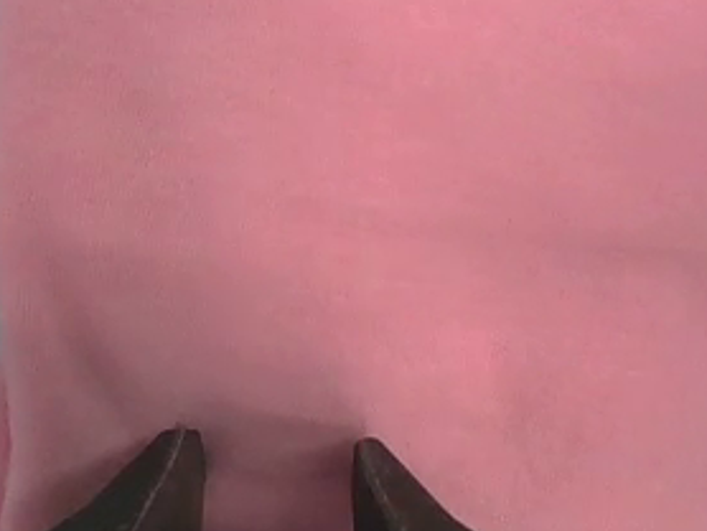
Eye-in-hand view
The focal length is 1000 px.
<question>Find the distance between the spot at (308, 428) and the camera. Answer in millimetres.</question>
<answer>The camera is 148mm from the spot at (308, 428).</answer>
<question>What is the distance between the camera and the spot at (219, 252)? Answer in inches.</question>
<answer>About 5.5in.</answer>
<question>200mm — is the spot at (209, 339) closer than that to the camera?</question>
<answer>yes</answer>
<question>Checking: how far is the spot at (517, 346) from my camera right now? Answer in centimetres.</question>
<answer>Around 15.3cm.</answer>
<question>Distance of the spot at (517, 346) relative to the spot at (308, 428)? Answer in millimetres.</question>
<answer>Best guess: 34mm.</answer>
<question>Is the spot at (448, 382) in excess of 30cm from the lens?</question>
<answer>no</answer>
